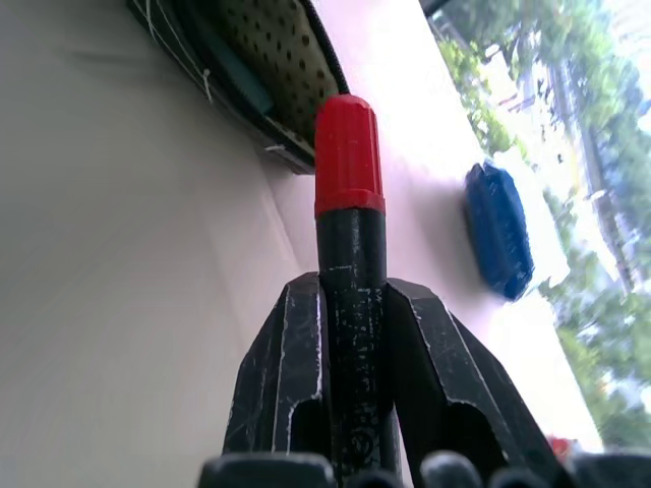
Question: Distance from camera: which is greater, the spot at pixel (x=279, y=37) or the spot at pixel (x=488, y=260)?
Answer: the spot at pixel (x=488, y=260)

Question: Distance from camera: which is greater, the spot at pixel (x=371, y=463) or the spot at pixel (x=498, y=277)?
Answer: the spot at pixel (x=498, y=277)

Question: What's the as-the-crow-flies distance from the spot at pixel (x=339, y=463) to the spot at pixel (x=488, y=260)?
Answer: 34.9cm

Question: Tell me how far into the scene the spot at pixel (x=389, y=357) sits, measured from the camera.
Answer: 8.3cm

